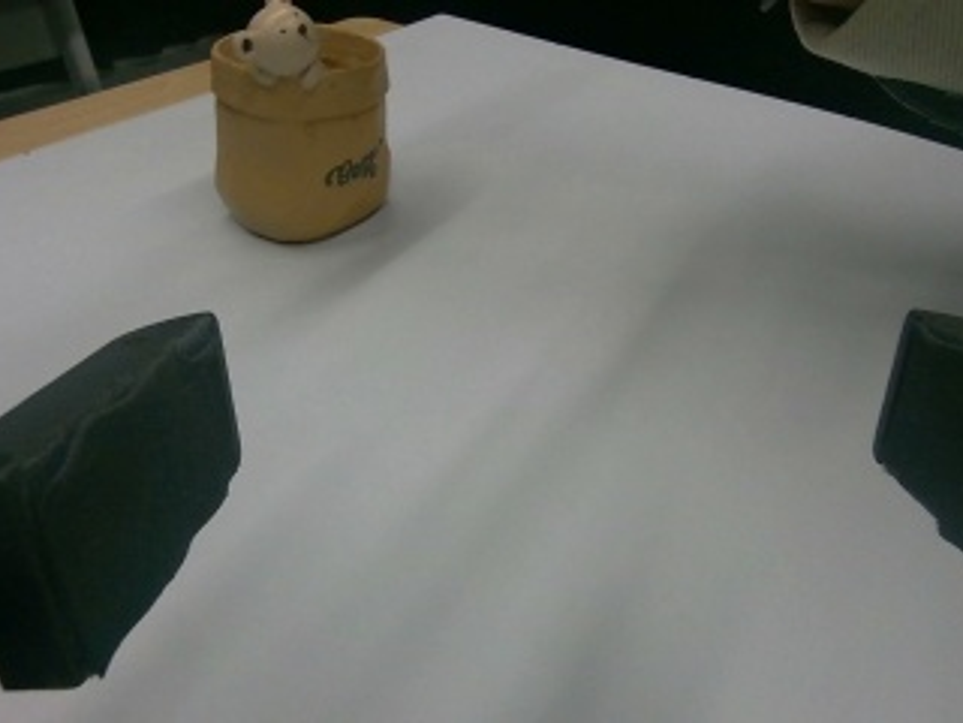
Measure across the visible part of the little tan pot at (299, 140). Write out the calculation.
Actual size ≈ 7.2 cm
Opposite edges: (219, 124), (384, 118)
Apparent size = √((384 − 219)² + (124 − 118)²) = 165 px
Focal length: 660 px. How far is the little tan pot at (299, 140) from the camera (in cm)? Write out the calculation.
Distance = focal length × actual size / apparent size = 660 × 7.2 / 165 = 28.8 cm
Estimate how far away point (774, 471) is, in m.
0.236
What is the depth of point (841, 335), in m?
0.302
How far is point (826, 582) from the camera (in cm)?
20.3
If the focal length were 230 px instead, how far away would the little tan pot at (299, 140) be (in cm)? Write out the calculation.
Distance = focal length × actual size / apparent size = 230 × 7.2 / 165 = 10.0 cm
